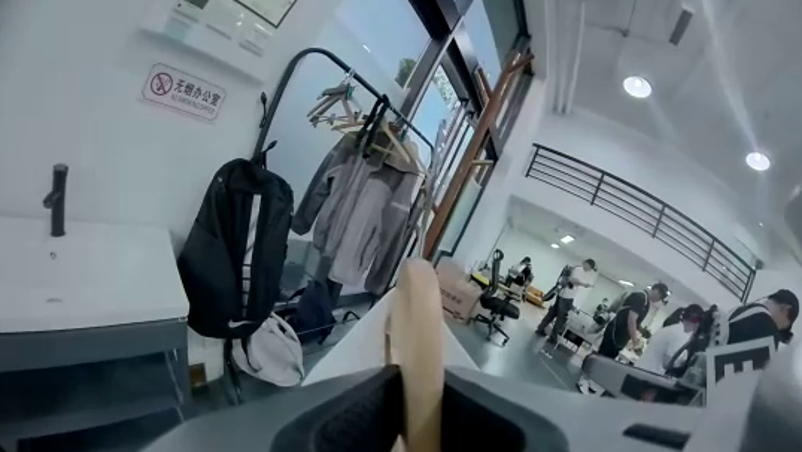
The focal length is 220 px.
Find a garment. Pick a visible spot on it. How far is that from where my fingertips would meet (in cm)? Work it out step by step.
Where the fingertips would meet: at (427, 361), depth ≈ 11.0 cm
Garment: at (357, 200), depth ≈ 108.4 cm
Ahead = object depth - fingertip depth = 108.4 - 11.0 = 97.4 cm
Right of the fingertips ≈ -28.3 cm
Down from the fingertips ≈ -33.9 cm
Distance = √(ahead² + right² + down²) = √(97.4² + (-28.3)² + (-33.9)²) = 106.9 cm
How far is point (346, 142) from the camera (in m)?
1.017
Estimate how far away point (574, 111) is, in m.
3.989
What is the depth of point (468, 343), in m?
2.576
